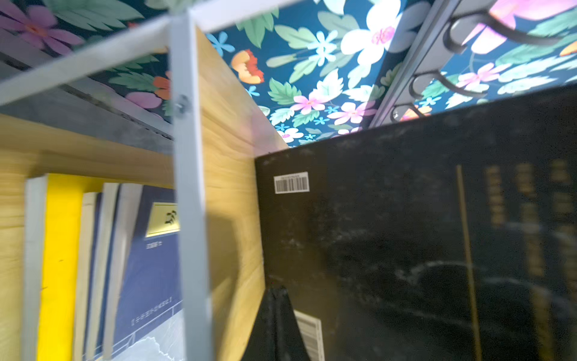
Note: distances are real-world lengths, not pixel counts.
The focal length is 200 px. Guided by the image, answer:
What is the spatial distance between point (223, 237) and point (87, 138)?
20.0 cm

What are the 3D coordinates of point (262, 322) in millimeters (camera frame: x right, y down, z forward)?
(-5, 46, 70)

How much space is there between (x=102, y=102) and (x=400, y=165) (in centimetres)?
34.5

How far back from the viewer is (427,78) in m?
0.252

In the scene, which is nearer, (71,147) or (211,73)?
(211,73)

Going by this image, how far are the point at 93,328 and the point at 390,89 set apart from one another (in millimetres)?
442

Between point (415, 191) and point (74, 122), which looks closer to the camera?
point (415, 191)

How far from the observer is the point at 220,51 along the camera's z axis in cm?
24.1

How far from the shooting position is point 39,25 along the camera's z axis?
0.607ft

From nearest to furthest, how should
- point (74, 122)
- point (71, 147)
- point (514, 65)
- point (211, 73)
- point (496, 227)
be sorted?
point (496, 227) < point (211, 73) < point (71, 147) < point (74, 122) < point (514, 65)

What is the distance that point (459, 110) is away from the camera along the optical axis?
0.076 m

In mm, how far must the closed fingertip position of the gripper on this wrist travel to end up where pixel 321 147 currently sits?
73

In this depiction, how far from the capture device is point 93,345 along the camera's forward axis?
6.22 inches

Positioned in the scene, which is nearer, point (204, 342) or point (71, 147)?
point (204, 342)

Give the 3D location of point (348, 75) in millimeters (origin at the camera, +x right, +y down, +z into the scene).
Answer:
(109, -152, 304)

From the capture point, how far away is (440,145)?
7.9 cm

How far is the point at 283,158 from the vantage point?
12.0cm

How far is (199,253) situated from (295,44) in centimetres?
25.0

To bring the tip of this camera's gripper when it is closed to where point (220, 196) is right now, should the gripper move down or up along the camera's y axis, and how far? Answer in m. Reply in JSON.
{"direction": "up", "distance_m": 0.045}

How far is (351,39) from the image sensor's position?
0.241 meters

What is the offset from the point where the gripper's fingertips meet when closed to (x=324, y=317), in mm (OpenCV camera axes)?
(26, 16, 13)

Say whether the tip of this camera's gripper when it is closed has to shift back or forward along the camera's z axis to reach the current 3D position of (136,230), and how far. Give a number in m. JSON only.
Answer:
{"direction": "forward", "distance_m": 0.078}

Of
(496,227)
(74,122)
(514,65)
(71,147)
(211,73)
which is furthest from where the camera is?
(514,65)

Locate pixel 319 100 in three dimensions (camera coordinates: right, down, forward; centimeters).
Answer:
(7.7, -14.0, 36.4)

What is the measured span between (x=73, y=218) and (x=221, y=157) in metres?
0.159

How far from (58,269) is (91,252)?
0.020 meters

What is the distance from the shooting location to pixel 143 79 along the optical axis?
10.50 inches
